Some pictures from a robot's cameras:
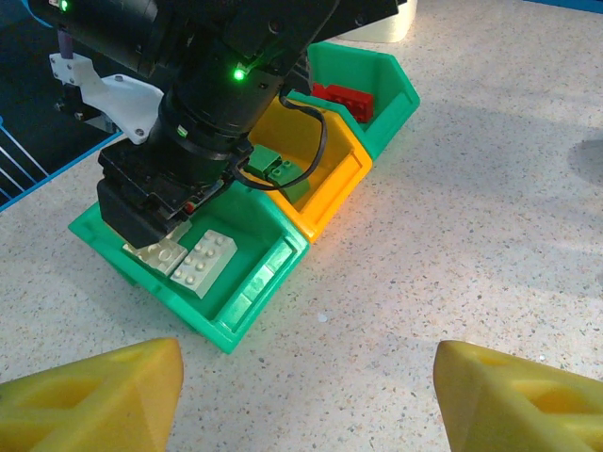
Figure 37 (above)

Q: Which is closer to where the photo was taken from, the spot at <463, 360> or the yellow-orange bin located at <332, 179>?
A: the spot at <463, 360>
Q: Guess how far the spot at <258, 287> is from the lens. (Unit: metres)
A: 0.311 m
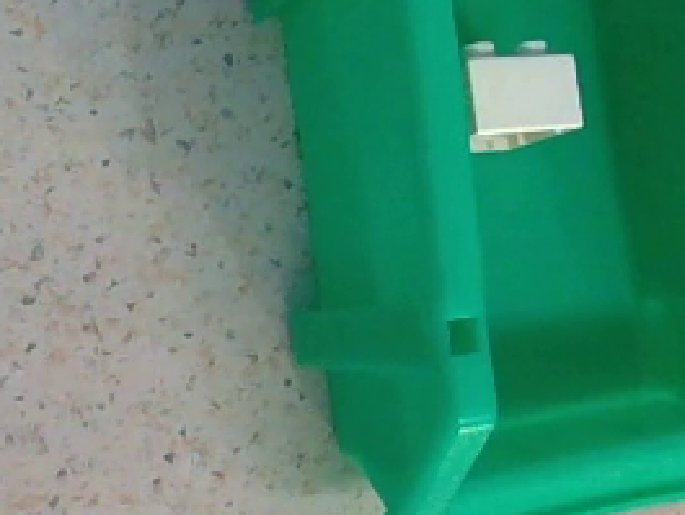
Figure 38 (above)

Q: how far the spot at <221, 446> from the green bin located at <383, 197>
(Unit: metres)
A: 0.078 m
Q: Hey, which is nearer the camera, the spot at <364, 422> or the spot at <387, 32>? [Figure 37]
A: the spot at <364, 422>
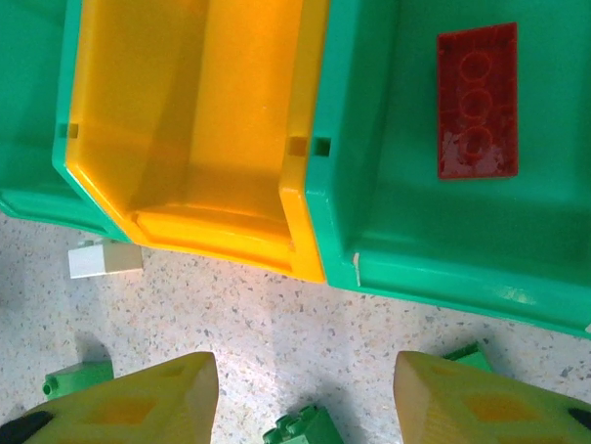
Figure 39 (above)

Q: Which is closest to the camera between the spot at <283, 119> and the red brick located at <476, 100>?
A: the red brick located at <476, 100>
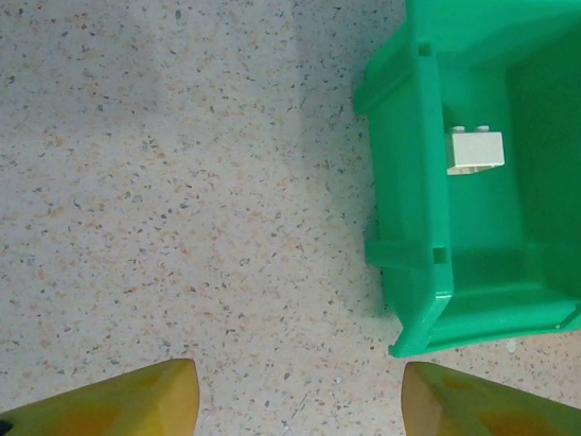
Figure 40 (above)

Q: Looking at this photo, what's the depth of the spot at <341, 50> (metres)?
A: 0.256 m
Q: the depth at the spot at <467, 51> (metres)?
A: 0.243 m
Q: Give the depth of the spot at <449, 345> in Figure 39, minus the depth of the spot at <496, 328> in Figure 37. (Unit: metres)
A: -0.110 m
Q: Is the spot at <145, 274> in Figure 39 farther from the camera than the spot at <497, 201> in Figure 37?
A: no
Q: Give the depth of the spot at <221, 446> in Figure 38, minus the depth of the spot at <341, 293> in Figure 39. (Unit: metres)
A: 0.041 m
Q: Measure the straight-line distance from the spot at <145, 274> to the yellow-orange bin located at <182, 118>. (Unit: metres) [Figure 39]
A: 0.110 m
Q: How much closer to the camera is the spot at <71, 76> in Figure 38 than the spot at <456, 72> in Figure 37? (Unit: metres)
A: 0.275 m
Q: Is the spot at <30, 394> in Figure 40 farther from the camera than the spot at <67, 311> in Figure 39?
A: no
